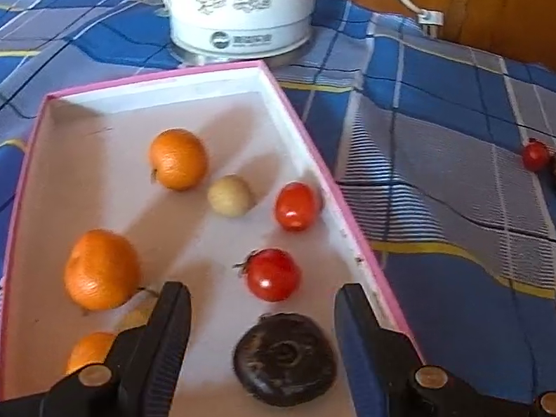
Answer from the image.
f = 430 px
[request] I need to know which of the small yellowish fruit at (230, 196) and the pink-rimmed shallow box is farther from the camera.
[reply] The pink-rimmed shallow box
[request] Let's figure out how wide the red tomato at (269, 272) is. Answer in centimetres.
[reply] 2.9 cm
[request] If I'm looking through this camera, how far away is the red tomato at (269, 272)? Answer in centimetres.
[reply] 21.3 cm
